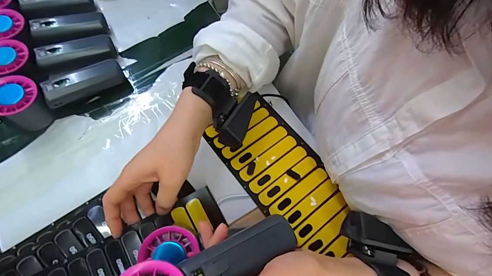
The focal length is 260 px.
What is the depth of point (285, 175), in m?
0.336
